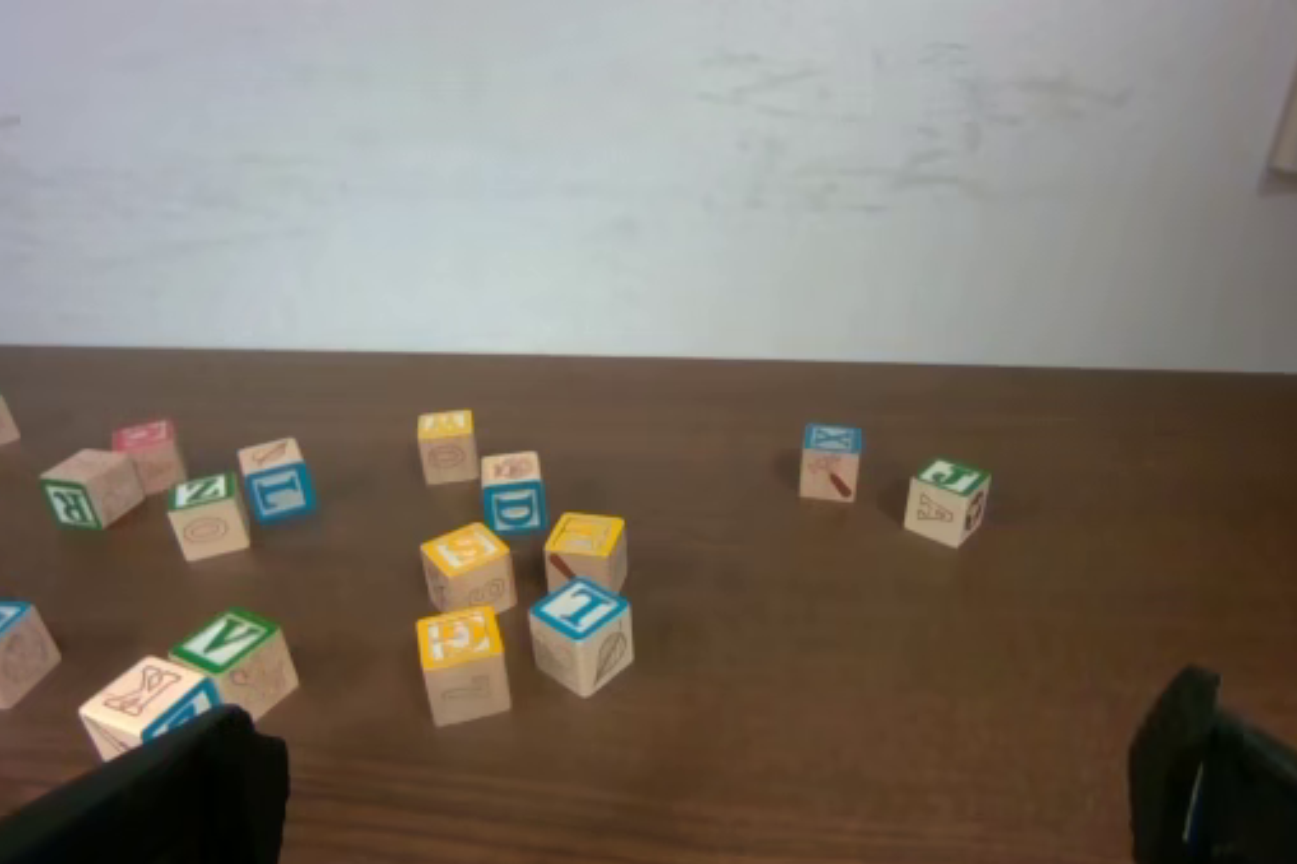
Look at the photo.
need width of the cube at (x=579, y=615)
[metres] 0.045 metres
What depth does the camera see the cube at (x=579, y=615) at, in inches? 12.9 inches
